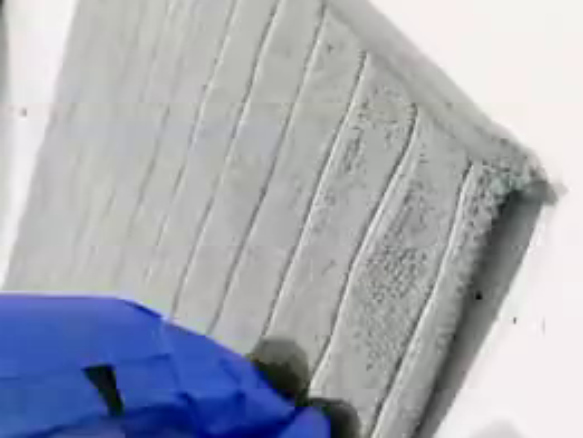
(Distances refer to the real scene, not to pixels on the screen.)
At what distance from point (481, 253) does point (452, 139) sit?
0.023 meters

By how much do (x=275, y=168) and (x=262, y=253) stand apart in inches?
0.75

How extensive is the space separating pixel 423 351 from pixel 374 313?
19 mm

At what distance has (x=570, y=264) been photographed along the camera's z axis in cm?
13.8

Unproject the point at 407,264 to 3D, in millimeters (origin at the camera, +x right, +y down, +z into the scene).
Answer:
(20, 8, 175)

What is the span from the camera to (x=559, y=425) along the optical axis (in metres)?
0.134

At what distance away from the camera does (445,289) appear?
16.3 cm

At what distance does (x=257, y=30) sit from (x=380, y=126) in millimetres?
69

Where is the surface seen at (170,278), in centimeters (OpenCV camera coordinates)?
(-3.2, 1.6, 27.4)

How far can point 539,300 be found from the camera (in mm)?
142

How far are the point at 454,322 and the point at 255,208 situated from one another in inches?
3.30

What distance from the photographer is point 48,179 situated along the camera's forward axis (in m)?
0.414

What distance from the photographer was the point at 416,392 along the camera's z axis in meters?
0.164

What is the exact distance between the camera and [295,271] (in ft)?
0.696

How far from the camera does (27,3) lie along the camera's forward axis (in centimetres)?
50.7

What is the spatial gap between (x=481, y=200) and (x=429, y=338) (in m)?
0.025

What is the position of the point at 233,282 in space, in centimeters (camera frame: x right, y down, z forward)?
(-1.3, 1.5, 23.6)

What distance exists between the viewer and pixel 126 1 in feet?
1.170
